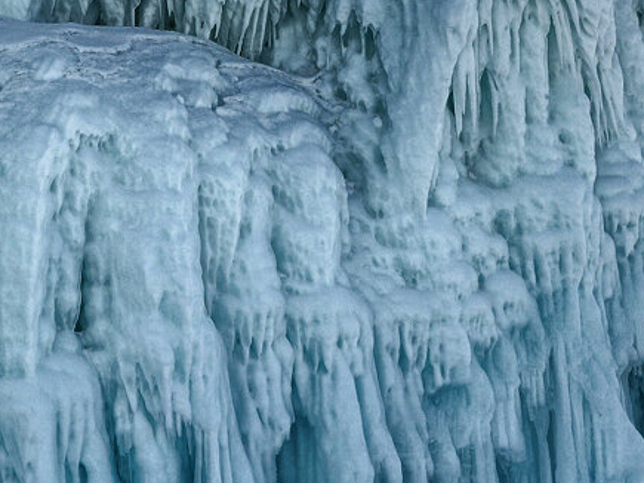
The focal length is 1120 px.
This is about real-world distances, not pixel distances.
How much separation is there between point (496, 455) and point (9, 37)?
6.42 meters

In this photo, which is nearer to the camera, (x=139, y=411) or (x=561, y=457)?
(x=139, y=411)

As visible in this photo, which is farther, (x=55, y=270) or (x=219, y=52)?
(x=219, y=52)

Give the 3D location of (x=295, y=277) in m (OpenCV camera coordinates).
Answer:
(-0.26, 0.34, 10.72)

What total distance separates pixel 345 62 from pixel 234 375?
396 cm

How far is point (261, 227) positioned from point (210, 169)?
2.58ft

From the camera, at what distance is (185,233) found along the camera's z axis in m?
9.74

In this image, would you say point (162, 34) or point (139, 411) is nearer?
point (139, 411)

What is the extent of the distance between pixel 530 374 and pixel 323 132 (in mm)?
3316

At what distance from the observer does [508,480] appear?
38.6 feet

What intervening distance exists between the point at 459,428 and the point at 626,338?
7.99 ft

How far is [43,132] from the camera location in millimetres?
9266

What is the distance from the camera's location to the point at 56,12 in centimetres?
1308

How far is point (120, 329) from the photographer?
9550 mm

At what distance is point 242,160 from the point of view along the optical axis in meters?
10.4

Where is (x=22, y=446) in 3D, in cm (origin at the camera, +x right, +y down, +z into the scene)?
(-237, 162, 881)

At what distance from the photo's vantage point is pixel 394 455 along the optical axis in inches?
421

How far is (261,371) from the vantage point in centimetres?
1034

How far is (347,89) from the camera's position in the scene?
12.1 m

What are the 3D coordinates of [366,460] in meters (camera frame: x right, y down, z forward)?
(0.40, 2.01, 10.46)

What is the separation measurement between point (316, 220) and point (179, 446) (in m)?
2.54
